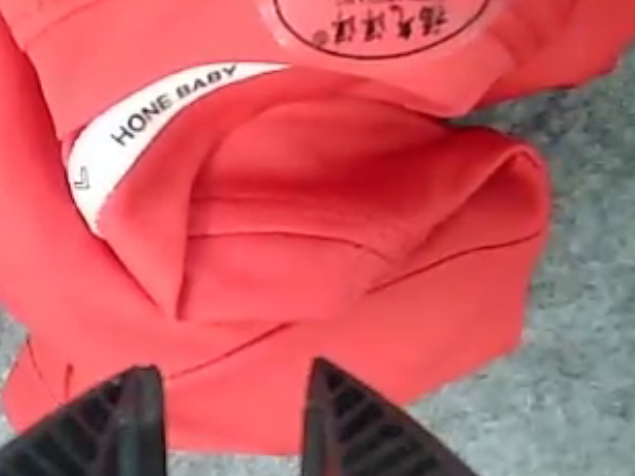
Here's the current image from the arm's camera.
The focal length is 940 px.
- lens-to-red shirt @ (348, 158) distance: 0.168 m
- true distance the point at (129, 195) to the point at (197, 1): 0.032 m
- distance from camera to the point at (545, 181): 0.175 m
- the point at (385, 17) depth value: 0.135 m
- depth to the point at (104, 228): 0.146 m
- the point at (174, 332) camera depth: 0.155 m
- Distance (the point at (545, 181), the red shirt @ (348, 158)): 0.036 m
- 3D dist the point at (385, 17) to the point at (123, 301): 0.060 m
